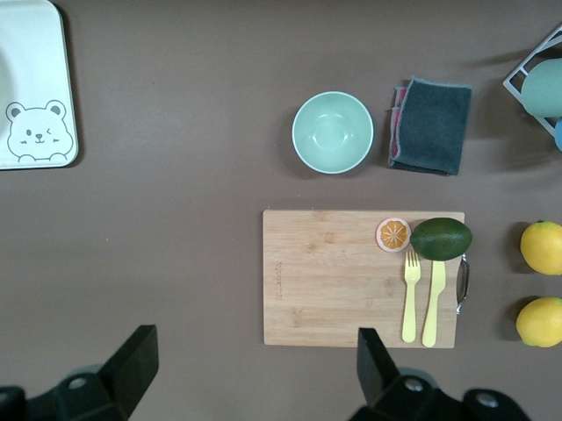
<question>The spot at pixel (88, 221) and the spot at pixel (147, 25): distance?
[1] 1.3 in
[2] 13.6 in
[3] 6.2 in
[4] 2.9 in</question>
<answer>[2] 13.6 in</answer>
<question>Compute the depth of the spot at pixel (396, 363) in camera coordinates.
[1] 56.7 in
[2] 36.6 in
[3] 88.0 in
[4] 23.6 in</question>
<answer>[4] 23.6 in</answer>
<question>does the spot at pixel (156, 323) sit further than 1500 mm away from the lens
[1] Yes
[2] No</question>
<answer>[2] No</answer>
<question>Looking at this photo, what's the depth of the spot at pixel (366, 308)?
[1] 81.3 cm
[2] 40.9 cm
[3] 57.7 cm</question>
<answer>[3] 57.7 cm</answer>
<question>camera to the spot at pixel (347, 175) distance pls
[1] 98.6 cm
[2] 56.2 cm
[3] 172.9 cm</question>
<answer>[2] 56.2 cm</answer>
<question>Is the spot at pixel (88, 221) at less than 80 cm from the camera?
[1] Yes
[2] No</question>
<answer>[1] Yes</answer>
